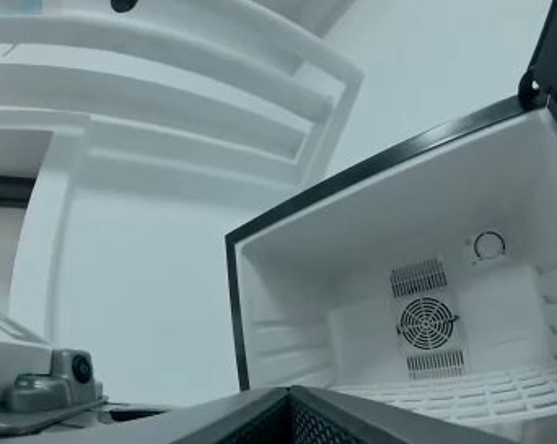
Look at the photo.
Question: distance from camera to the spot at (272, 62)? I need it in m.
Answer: 1.248 m.

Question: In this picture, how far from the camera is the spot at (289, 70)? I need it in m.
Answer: Somewhere near 1.376 m.

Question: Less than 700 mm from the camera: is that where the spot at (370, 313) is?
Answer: Yes

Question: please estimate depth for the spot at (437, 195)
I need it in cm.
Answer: 24.7 cm or so.

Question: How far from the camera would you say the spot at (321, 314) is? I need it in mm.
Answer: 414 mm or so.

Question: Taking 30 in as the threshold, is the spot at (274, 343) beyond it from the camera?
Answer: No

